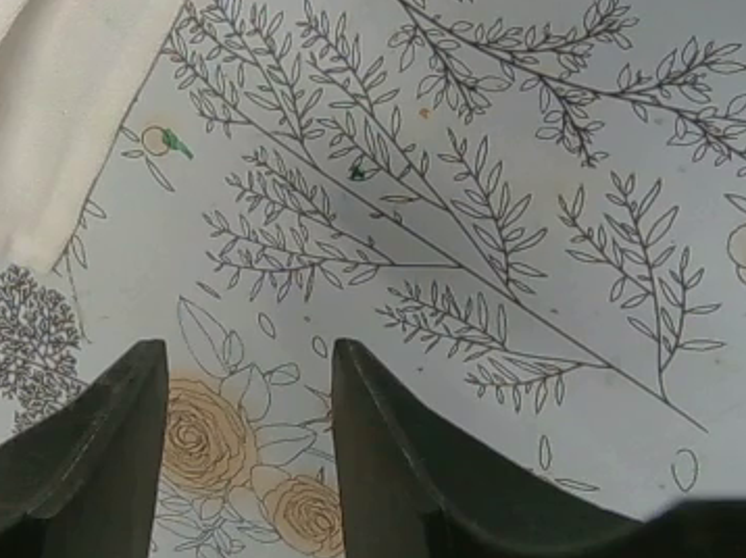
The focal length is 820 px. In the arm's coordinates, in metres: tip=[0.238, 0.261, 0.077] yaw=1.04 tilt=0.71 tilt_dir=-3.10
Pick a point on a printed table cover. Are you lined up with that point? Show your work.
Printed table cover: pixel (534, 86)
Going straight down, the gripper lands at: (357, 264)
Offset right in the picture ≈ 0.039 m
Offset up in the picture ≈ 0.045 m
Picture right, in the arm's axes = (cos(yaw), sin(yaw)) = (cos(1.04), sin(1.04)) = (0.506, 0.862)
Picture up, in the arm's axes = (-sin(yaw), cos(yaw)) = (-0.862, 0.506)
Move = offset right * picture right + offset up * picture up = 0.039 * (0.506, 0.862) + 0.045 * (-0.862, 0.506) = (-0.019, 0.056) m
New position = tip + move = (0.238, 0.261) + (-0.019, 0.056) = (0.219, 0.317) m
Distance to move = sqrt((-0.019)^2 + 0.056^2) = 0.059 m
Lined up (within 0.02 m)? 0.059 >= 0.02, so no
